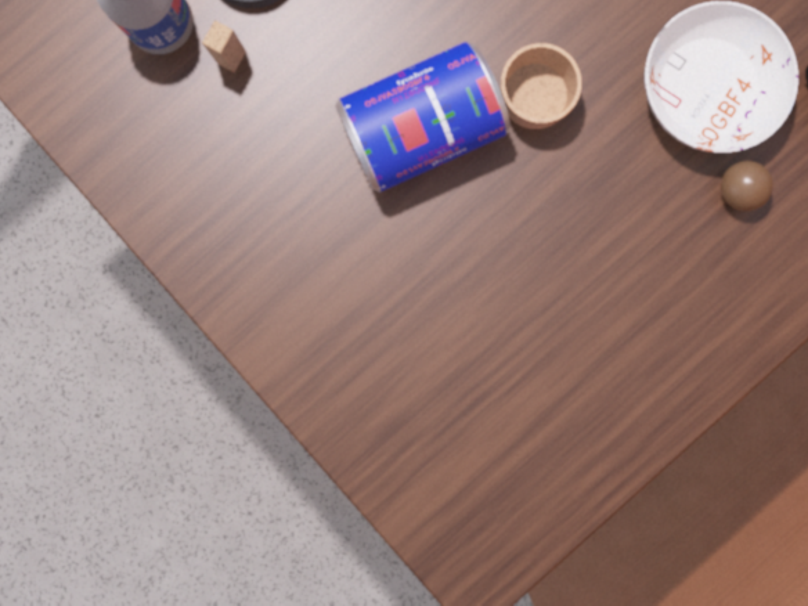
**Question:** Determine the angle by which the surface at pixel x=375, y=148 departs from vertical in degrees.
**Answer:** 69

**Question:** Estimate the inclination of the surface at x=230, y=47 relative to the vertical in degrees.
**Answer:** 1

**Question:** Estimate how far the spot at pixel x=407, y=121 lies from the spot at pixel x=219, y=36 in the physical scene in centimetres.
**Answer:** 14.9

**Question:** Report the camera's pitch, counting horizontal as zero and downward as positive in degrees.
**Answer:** 88

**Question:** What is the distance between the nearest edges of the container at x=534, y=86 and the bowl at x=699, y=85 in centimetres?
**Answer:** 4.8

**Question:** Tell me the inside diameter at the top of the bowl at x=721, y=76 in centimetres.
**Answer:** 10.8

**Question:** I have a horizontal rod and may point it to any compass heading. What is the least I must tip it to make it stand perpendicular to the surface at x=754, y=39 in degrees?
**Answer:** 33

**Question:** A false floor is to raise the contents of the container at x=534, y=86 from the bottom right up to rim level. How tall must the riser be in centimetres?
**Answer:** 3.9

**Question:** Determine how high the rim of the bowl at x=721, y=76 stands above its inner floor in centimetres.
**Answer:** 3.5

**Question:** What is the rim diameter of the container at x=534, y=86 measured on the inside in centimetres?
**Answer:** 5.3

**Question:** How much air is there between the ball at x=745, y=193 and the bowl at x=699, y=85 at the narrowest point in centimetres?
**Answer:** 1.1

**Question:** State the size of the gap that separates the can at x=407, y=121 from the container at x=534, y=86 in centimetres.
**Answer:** 0.5

